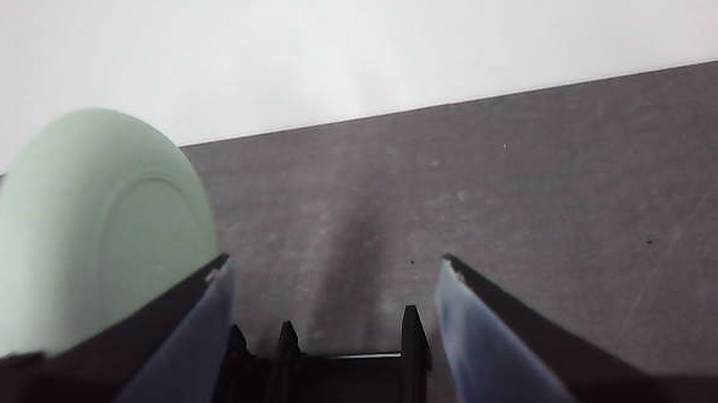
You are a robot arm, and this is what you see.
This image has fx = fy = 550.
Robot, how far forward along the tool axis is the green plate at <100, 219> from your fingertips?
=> 15.0 centimeters
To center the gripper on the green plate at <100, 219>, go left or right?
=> Left
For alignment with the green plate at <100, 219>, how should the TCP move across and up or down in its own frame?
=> Left 12.6 centimeters, then down 6.3 centimeters
